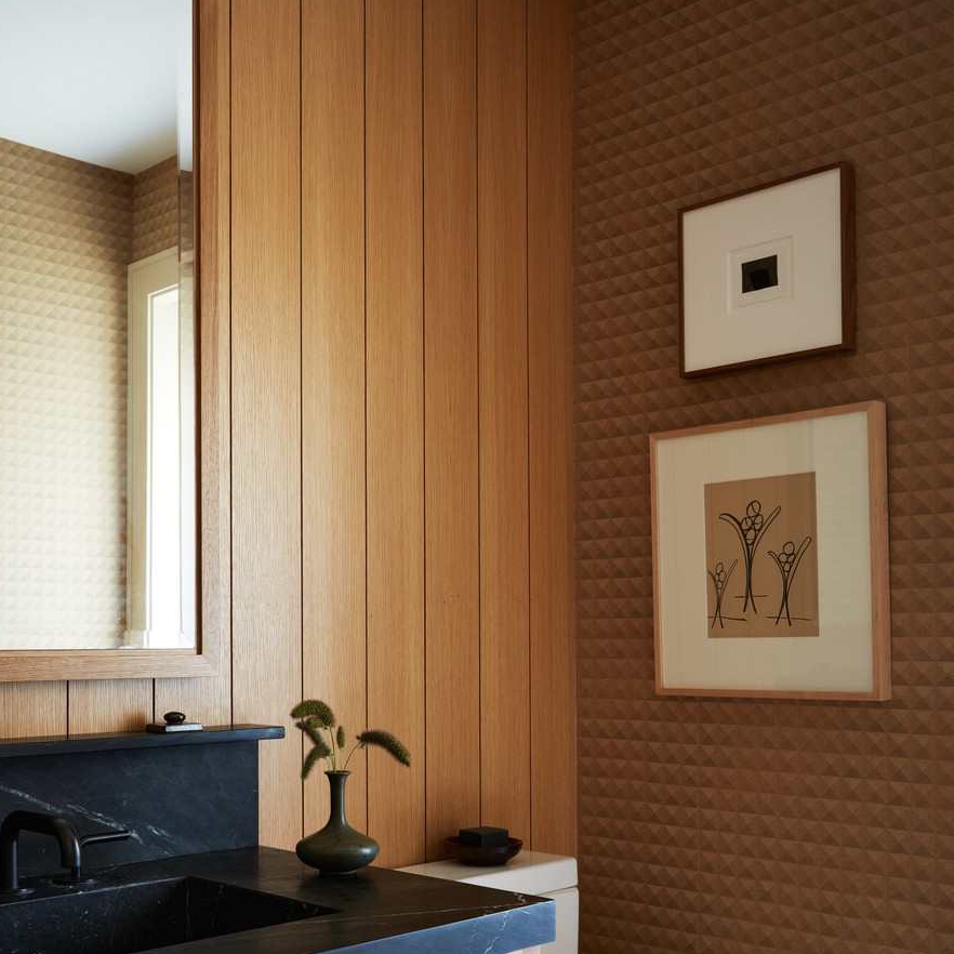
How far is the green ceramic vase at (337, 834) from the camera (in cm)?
166.6
